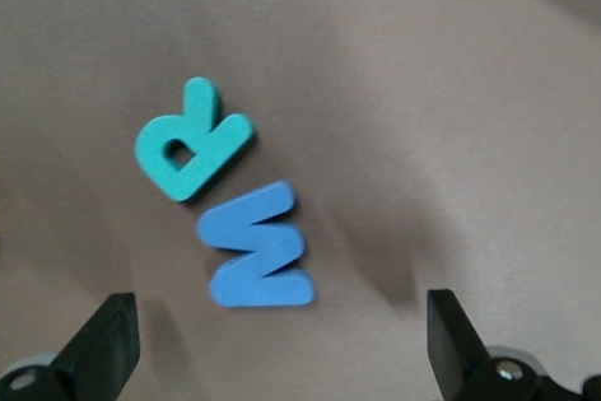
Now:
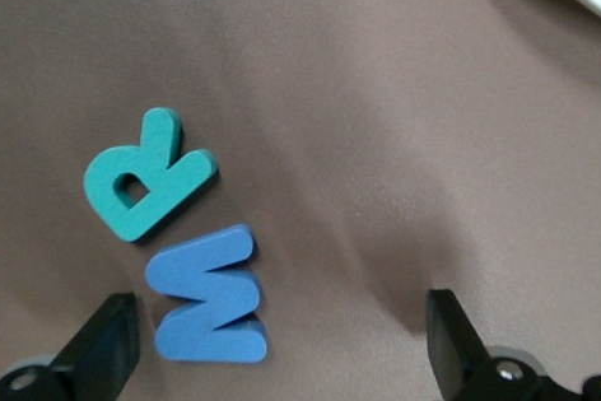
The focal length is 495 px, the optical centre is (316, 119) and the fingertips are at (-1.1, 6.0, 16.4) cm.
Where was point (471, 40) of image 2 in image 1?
out of view
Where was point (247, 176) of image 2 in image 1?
[284, 135]
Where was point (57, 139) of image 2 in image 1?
[108, 114]
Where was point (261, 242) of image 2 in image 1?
[301, 195]
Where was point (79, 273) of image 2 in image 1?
[137, 234]
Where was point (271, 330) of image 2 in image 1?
[316, 275]
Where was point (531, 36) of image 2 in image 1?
out of view
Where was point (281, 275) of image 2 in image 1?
[321, 225]
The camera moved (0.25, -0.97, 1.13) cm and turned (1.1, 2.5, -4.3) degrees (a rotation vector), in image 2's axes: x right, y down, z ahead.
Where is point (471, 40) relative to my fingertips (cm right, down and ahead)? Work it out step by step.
In image 1: out of view, so can't triangulate
Depth ~ 15.3 cm
Right of the camera = (x - centre x) * depth / focal length = (471 - 316) * 15.3 / 495 = 4.8 cm
Down from the camera = (y - centre y) * depth / focal length = (40 - 119) * 15.3 / 495 = -2.4 cm
Offset = (right, down, depth) - fingertips = (4.8, -2.4, 15.3) - (-1.1, 6.0, 16.4) = (5.9, -8.4, -1.1) cm
Between the fingers? no
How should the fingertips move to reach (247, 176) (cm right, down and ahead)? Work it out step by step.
In image 1: (284, 135)
Lens distortion: small
With the camera's turn undone = (284, 135) rotated by (-1.1, -2.5, 4.3) degrees = (261, 141)
Shift in y = 141 - 176 = -35 px
Pixels from centre = 141 - 119 = 22 px
Depth = (focal length * move down - pixels from centre * move ahead) / shift = (495 * (-0.97) - 22 * 1.13) / (-35) = (-480.15 - 24.86) / (-35) = -505.01 / (-35) = 14.4 cm
Right of the camera = (x - centre x) * depth / focal length = (247 - 316) * 14.4 / 495 = -2.0 cm
Down from the camera = (y - centre y) * depth / focal length = (176 - 119) * 14.4 / 495 = 1.7 cm
Offset = (right, down, depth) - fingertips = (-2.0, 1.7, 14.4) - (-1.1, 6.0, 16.4) = (-0.9, -4.3, -2.0) cm
Between the fingers? no
